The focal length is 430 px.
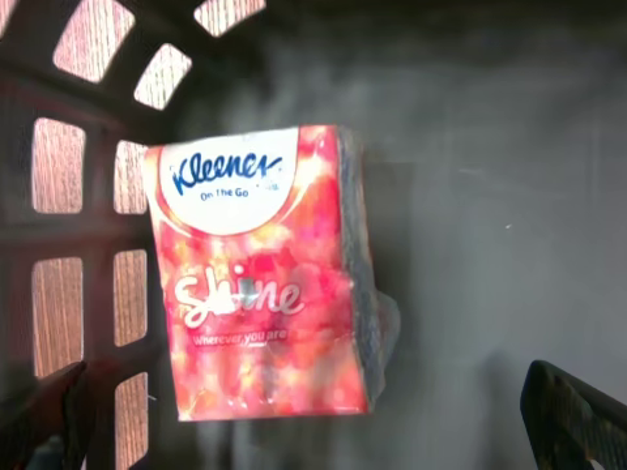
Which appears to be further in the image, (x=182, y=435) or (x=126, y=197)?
(x=182, y=435)

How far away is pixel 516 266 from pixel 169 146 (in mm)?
99

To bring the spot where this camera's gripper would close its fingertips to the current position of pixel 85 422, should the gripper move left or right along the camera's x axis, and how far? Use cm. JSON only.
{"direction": "left", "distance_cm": 4.8}

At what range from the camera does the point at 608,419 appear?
68mm

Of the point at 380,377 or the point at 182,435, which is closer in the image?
the point at 380,377

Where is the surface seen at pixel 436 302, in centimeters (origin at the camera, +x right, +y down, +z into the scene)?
(3.6, 2.0, 12.4)

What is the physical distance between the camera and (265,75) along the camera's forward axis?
0.125 m

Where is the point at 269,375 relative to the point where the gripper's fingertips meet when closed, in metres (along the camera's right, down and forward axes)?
(-0.009, -0.001, 0.003)

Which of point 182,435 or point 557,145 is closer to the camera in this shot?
point 557,145

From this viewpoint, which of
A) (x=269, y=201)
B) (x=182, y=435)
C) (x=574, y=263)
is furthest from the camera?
(x=182, y=435)

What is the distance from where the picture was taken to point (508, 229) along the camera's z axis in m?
0.119

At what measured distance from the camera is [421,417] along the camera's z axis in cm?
12.7

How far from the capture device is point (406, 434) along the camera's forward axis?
0.128 m

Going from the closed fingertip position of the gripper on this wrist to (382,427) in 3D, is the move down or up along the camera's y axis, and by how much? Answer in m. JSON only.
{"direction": "down", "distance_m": 0.025}

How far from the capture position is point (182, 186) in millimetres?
99

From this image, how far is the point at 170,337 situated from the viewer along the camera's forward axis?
102mm

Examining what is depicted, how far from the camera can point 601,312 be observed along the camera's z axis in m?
0.116

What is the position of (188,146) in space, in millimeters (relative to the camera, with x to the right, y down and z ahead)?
(-29, -21, 99)

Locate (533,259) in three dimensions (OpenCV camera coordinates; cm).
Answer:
(6.2, 0.7, 11.8)

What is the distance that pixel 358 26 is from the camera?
0.376 feet

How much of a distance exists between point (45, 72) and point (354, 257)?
7.6cm

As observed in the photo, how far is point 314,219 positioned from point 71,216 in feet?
0.179

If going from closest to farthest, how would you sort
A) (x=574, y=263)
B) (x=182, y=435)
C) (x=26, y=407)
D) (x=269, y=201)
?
(x=26, y=407) < (x=269, y=201) < (x=574, y=263) < (x=182, y=435)

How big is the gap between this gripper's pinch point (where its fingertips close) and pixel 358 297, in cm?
2.3

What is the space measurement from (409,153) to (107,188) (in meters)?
0.082

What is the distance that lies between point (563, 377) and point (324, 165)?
0.213ft

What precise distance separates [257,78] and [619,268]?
0.375 feet
